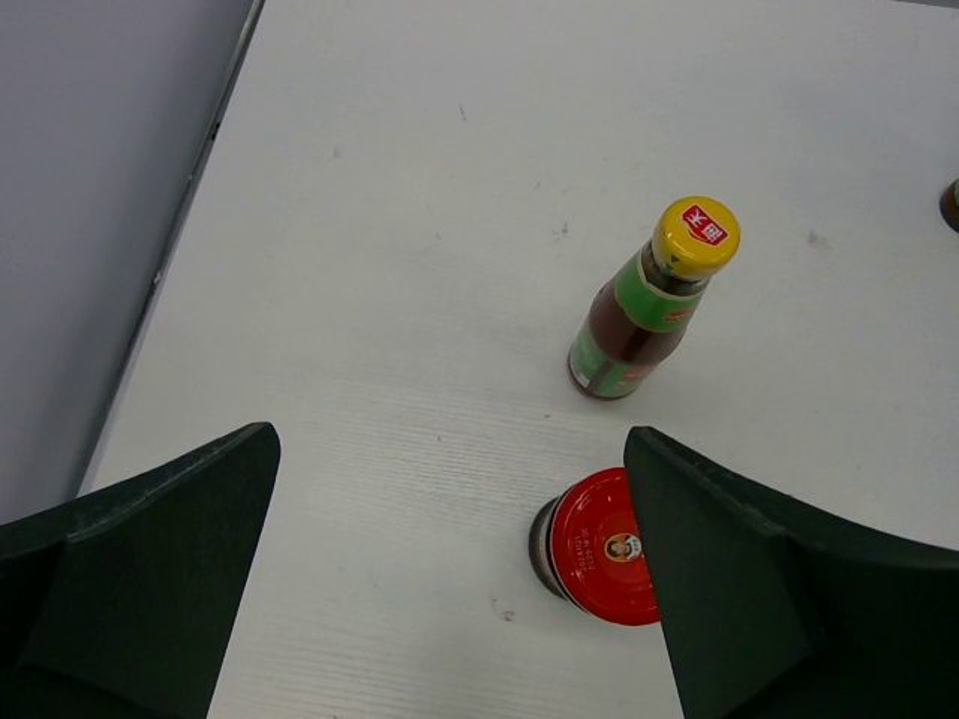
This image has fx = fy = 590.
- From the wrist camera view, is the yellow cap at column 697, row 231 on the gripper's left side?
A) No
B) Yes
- A) No
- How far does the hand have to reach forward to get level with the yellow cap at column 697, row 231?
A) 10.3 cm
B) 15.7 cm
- A) 10.3 cm
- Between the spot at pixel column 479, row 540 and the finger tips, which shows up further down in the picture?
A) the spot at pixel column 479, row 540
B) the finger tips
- A) the spot at pixel column 479, row 540
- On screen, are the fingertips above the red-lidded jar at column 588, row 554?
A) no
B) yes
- B) yes
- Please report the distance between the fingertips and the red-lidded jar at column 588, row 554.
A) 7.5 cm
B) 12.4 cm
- B) 12.4 cm
